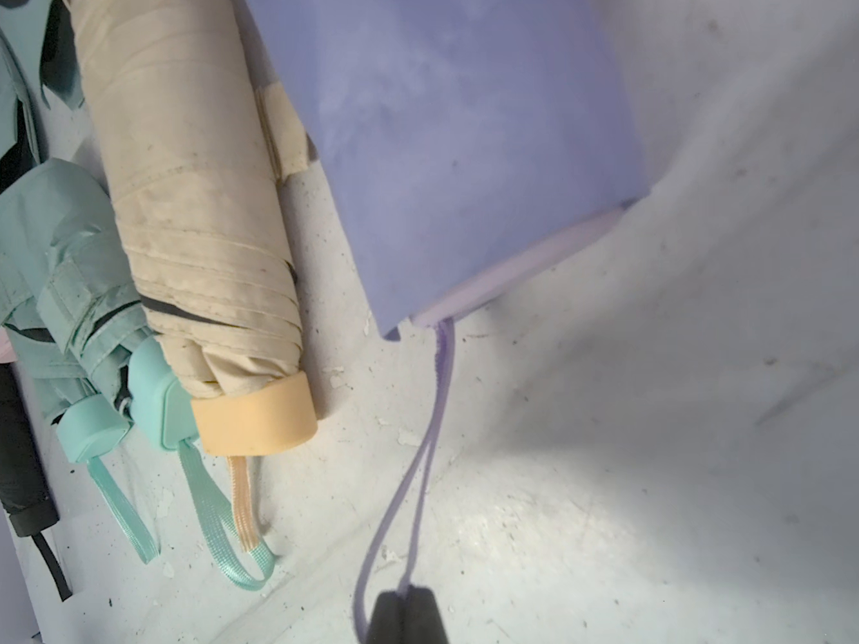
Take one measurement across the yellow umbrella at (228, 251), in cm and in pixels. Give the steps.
Actual size ≈ 5.5 cm
Opposite edges: (133, 276), (287, 237)
Size in pixels = sqrt((287 - 133)^2 + (276 - 237)^2) = 159 px
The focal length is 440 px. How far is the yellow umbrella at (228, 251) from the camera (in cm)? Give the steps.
Depth = focal length * actual size / size in pixels = 440 * 5.5 / 159 = 15.2 cm
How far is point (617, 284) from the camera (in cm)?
10.3
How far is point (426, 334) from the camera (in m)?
0.14
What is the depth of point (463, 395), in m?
0.13
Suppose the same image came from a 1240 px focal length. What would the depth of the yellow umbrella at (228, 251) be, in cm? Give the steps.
Depth = focal length * actual size / size in pixels = 1240 * 5.5 / 159 = 42.9 cm
